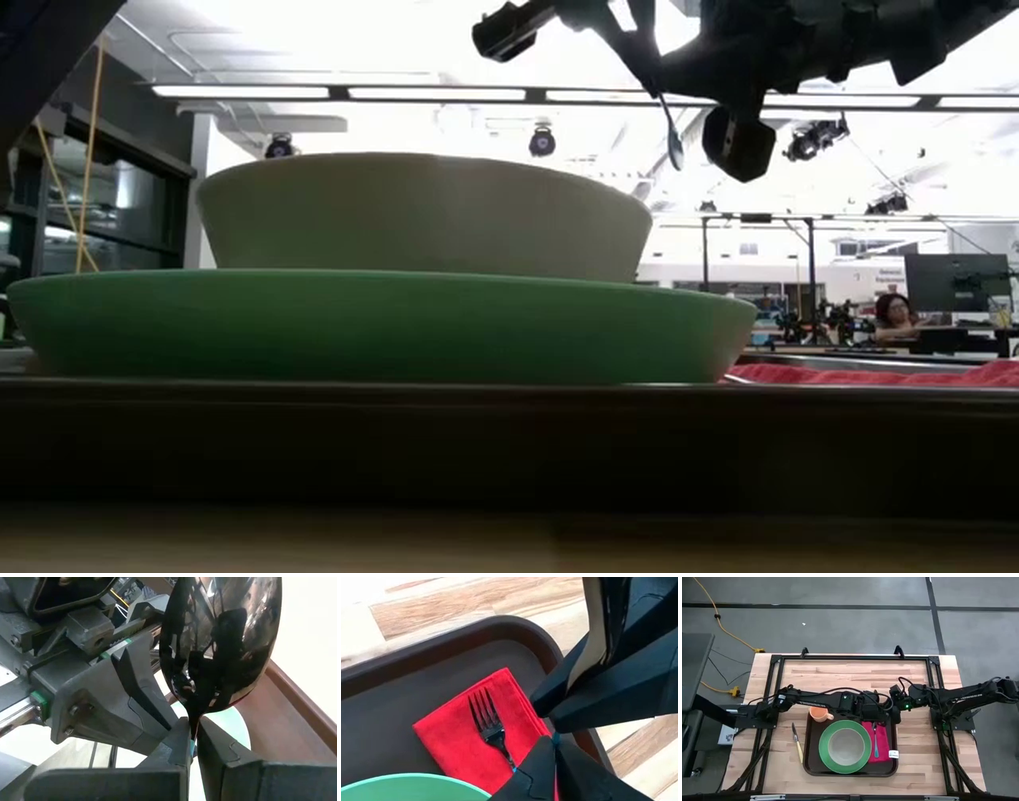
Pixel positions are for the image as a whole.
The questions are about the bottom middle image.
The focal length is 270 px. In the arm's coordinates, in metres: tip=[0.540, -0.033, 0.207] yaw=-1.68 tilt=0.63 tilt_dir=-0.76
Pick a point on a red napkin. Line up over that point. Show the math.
Red napkin: at (462, 739)
Where the gripper would land: (471, 746)
Error right in the image: about -0.010 m
Error up in the image: about 0.006 m
Image right, in the arm's axes = (cos(yaw), sin(yaw)) = (cos(-1.68), sin(-1.68)) = (-0.109, -0.994)
Image up, in the arm's axes = (-sin(yaw), cos(yaw)) = (0.994, -0.109)
Move = error right * image right + error up * image up = -0.010 * (-0.109, -0.994) + 0.006 * (0.994, -0.109) = (0.007, 0.009) m
Target = tip + move = (0.540, -0.033) + (0.007, 0.009) = (0.547, -0.024) m
Length of the move = sqrt(0.007^2 + 0.009^2) = 0.011 m
Lined up before moving (within 0.02 m)? 0.011 < 0.02, so yes
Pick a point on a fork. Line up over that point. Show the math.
Fork: at (488, 722)
Where the gripper would land: (471, 746)
Error right in the image: about 0.016 m
Error up in the image: about 0.025 m
Image right, in the arm's axes = (cos(yaw), sin(yaw)) = (cos(-1.68), sin(-1.68)) = (-0.109, -0.994)
Image up, in the arm's axes = (-sin(yaw), cos(yaw)) = (0.994, -0.109)
Move = error right * image right + error up * image up = 0.016 * (-0.109, -0.994) + 0.025 * (0.994, -0.109) = (0.023, -0.019) m
Target = tip + move = (0.540, -0.033) + (0.023, -0.019) = (0.563, -0.052) m
Length of the move = sqrt(0.023^2 + (-0.019)^2) = 0.030 m
Lined up before moving (within 0.02 m)? 0.030 >= 0.02, so no
